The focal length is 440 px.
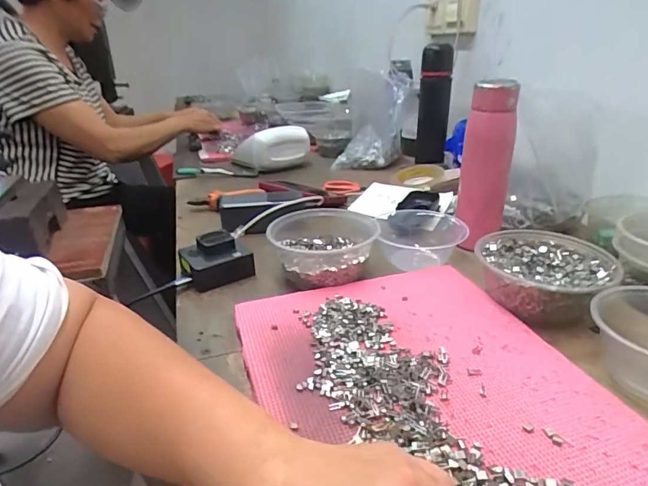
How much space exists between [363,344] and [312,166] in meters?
0.723

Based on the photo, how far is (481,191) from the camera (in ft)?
2.028

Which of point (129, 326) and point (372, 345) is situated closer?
point (129, 326)

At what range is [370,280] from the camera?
518 millimetres

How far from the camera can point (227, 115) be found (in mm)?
1607

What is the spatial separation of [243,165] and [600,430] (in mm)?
873

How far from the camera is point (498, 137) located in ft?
1.816

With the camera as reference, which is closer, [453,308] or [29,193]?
[453,308]

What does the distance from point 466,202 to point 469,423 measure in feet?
1.261

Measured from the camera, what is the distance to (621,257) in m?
0.495

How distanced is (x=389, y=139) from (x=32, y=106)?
0.841 meters

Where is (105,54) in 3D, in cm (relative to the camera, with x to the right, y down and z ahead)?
(-76.8, -66.3, 153.9)

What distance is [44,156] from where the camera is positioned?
106.7 centimetres

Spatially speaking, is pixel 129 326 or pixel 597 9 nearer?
pixel 129 326

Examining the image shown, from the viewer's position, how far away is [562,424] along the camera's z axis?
1.062 ft

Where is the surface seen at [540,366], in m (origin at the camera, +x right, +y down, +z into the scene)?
(0.188, 0.107, 0.381)

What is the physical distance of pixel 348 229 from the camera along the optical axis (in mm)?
580

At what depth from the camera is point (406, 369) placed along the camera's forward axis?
0.370m

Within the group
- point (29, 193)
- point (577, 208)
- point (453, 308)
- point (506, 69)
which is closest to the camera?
point (453, 308)

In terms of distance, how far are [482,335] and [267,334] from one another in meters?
0.207

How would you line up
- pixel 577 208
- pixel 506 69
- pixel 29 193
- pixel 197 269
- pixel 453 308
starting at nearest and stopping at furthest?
pixel 453 308
pixel 197 269
pixel 577 208
pixel 29 193
pixel 506 69

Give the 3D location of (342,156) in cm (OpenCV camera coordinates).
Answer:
(4.5, -20.6, 104.3)

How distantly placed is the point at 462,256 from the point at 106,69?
4.864 ft
